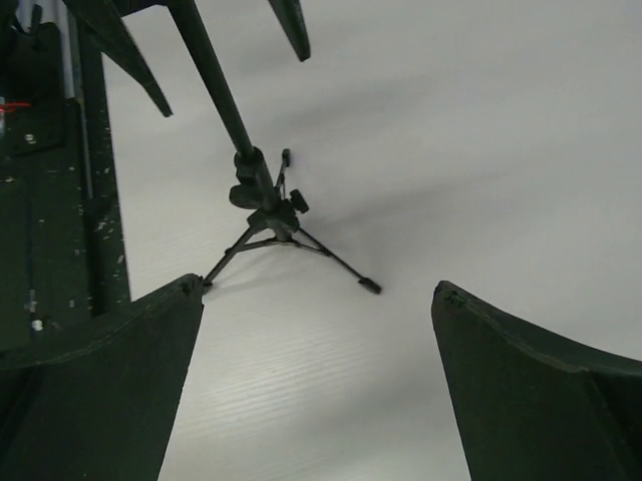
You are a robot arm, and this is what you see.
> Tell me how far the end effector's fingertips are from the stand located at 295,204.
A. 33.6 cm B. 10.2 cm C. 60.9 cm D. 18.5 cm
D
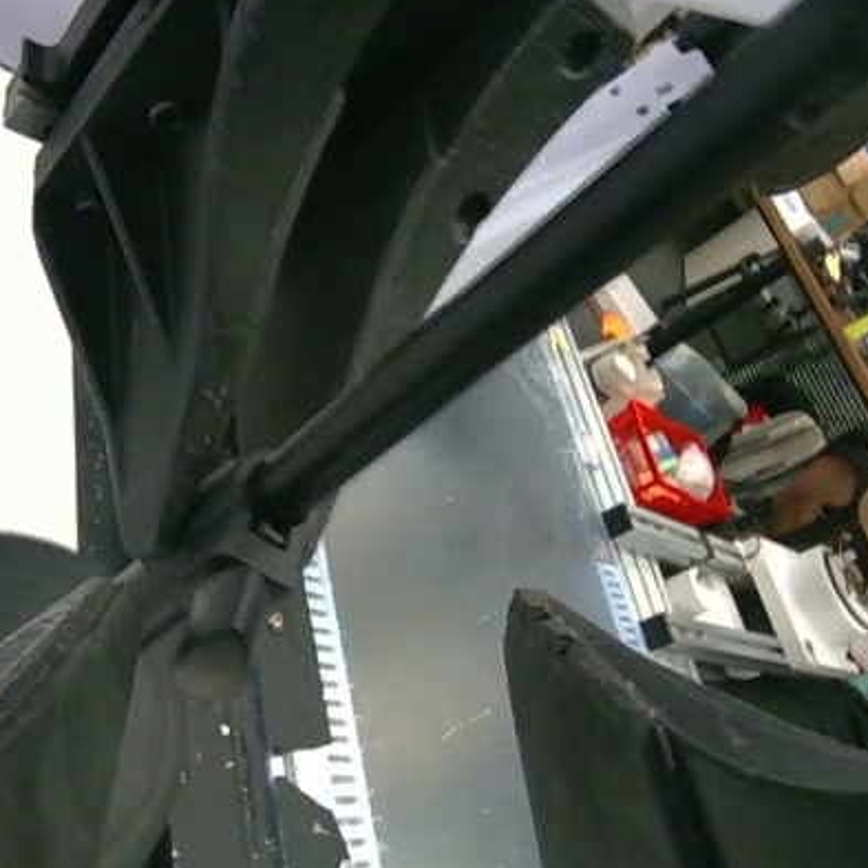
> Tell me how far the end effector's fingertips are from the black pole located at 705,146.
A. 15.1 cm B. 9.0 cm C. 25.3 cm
B
